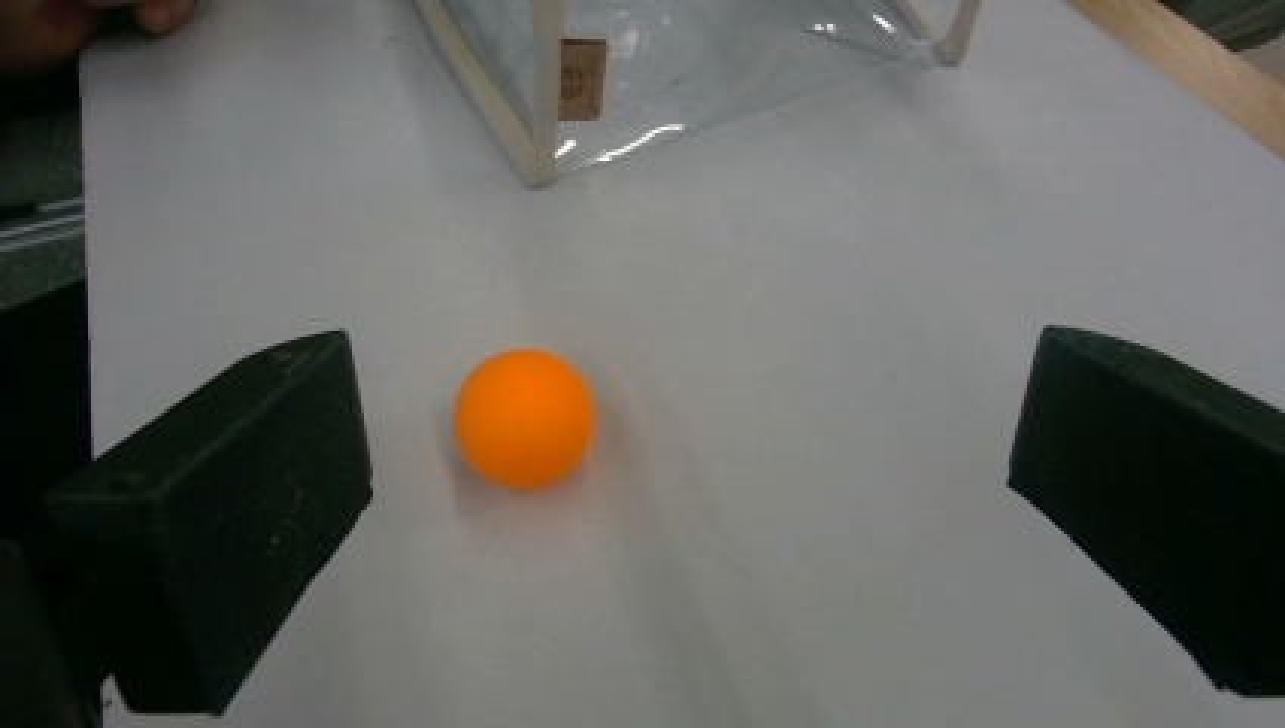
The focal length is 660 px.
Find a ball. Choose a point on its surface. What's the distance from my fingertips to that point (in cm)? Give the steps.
Where the fingertips would meet: at (693, 402), depth ≈ 11.2 cm
Ball: at (522, 420), depth ≈ 17.9 cm
Ahead = object depth - fingertip depth = 17.9 - 11.2 = 6.7 cm
Right of the fingertips ≈ -4.1 cm
Down from the fingertips ≈ 0.9 cm
Distance = √(ahead² + right² + down²) = √(6.7² + (-4.1)² + 0.9²) = 7.9 cm
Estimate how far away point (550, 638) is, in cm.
18.0
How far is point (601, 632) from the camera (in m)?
0.181
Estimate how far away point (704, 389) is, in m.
0.224
